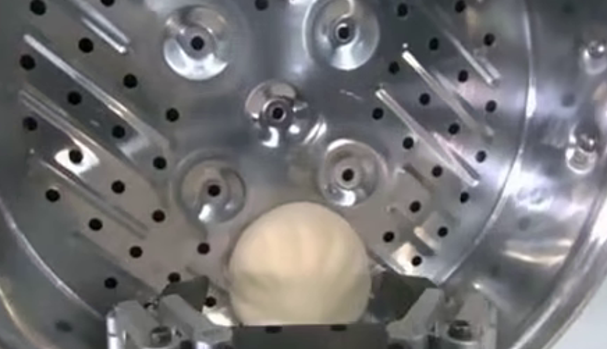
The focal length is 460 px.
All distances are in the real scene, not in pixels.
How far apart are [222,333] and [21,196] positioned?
0.129m

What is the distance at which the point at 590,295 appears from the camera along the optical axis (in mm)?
208

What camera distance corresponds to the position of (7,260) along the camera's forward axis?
0.200 meters

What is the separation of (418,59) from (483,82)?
41 millimetres

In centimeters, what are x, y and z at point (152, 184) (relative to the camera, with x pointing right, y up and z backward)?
(-7.7, -0.5, -22.9)

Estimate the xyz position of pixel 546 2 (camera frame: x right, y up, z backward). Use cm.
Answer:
(12.0, 8.6, -23.3)

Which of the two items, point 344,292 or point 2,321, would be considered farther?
point 344,292

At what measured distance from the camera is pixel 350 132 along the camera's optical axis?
0.800 ft

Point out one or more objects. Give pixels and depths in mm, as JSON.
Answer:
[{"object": "tray", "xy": [117, 131], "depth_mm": 220}, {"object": "baozi", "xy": [300, 270], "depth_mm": 239}]

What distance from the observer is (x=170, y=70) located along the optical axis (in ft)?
0.715

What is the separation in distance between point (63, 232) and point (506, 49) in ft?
0.816

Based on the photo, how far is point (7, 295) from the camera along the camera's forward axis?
190 mm

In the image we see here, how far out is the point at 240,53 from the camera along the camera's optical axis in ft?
0.731

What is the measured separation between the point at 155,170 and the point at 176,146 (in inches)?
0.64

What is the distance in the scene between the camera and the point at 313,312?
23.7 cm

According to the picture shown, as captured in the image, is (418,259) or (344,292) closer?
(344,292)

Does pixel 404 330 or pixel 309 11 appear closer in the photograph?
pixel 404 330

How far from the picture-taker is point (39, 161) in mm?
215
